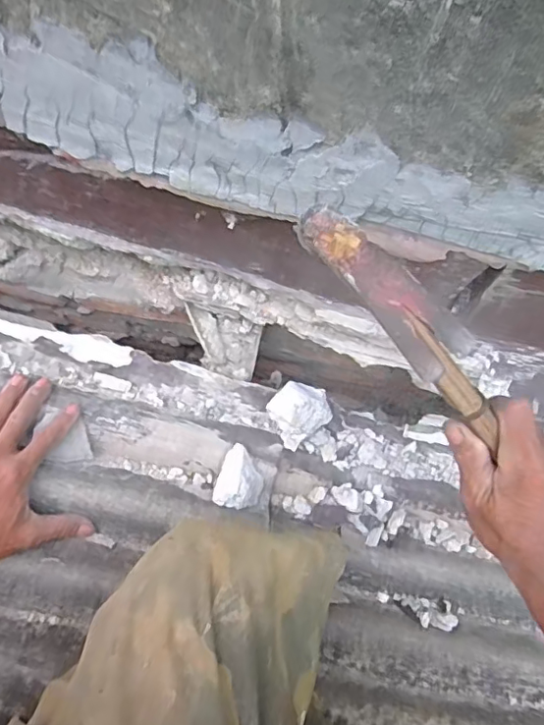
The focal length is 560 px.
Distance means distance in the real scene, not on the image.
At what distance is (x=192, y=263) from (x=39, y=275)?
213 millimetres

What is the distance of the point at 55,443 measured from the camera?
0.530 metres

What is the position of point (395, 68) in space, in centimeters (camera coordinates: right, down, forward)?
(7.4, -17.8, 33.9)

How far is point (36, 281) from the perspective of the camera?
68.7cm

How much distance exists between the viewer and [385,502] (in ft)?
2.012

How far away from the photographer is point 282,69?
0.357 m

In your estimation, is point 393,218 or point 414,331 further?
point 393,218

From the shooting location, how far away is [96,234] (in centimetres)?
57.3

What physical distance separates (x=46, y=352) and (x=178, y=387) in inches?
5.46

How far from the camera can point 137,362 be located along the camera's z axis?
0.594 metres

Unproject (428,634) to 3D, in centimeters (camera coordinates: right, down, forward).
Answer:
(16.2, 28.1, 57.9)

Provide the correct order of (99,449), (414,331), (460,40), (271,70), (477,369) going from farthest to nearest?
(477,369) → (99,449) → (271,70) → (460,40) → (414,331)

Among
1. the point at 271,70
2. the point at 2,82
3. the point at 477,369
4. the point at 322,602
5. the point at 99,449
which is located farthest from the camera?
the point at 477,369

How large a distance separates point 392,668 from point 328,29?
1.890 feet

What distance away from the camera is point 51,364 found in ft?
1.894

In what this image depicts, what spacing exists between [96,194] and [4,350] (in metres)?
0.187

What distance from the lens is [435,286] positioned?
54.3cm

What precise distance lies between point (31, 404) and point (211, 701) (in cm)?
31.2

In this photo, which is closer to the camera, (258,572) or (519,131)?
(519,131)

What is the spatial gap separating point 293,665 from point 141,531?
19.3 cm

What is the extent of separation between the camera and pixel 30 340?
1.874 feet

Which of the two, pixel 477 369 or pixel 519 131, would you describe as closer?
pixel 519 131

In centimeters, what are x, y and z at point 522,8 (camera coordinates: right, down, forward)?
(13.2, -18.6, 29.5)
